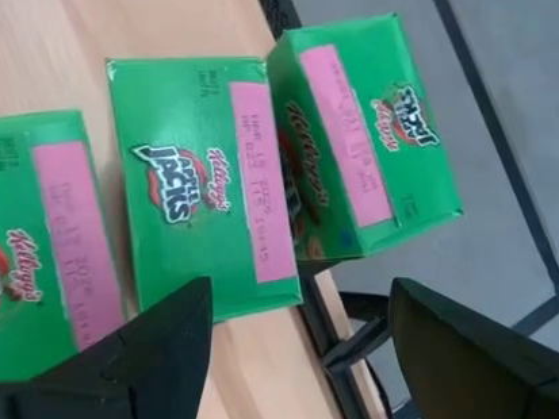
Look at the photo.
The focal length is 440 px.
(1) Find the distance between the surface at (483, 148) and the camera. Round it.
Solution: Roughly 167 centimeters from the viewpoint.
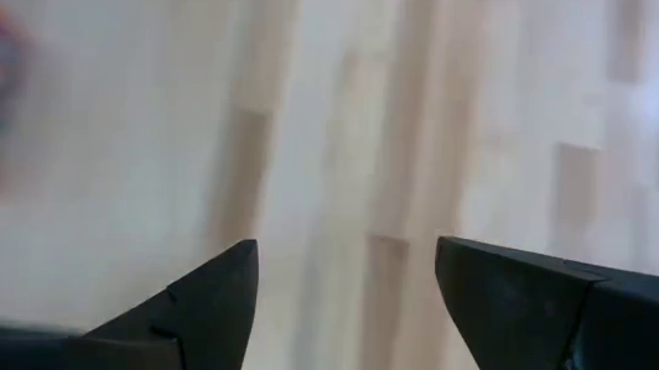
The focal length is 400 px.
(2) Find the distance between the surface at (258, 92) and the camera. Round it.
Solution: Roughly 34 centimeters from the viewpoint.
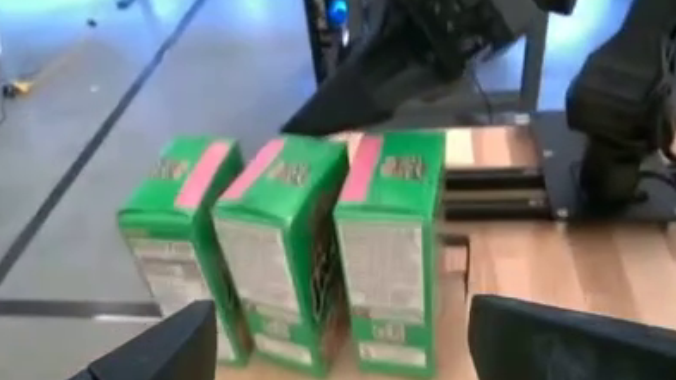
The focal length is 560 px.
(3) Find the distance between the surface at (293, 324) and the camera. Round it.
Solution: Roughly 29 centimeters from the viewpoint.
